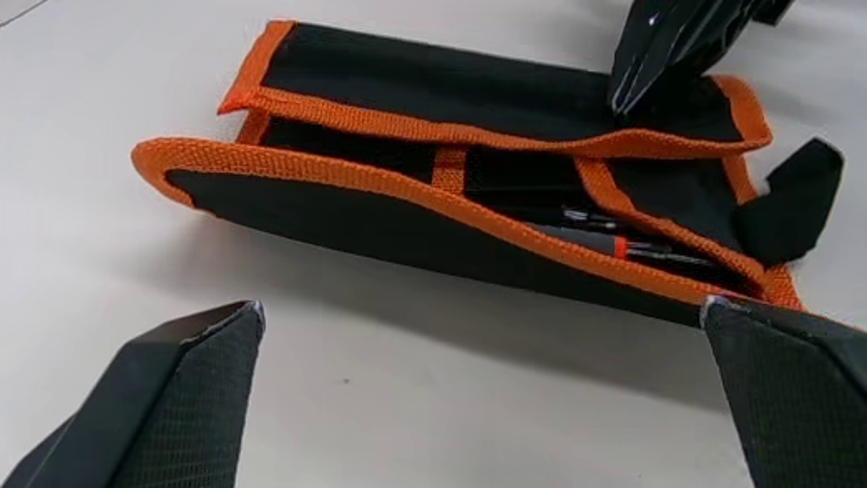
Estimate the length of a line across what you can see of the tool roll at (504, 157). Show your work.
Real size: about 18.5 cm
Edges: (226, 99), (823, 224)
Size in the image = sqrt((823 - 226)^2 + (224 - 99)^2) = 610 px
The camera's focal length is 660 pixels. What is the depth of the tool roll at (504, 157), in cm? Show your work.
Distance = focal length * real size / size in the image = 660 * 18.5 / 610 = 20.0 cm
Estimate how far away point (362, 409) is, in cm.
15.6
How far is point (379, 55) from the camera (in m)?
0.226
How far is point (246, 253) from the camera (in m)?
0.189
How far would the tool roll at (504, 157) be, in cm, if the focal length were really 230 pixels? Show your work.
Distance = focal length * real size / size in the image = 230 * 18.5 / 610 = 7.0 cm
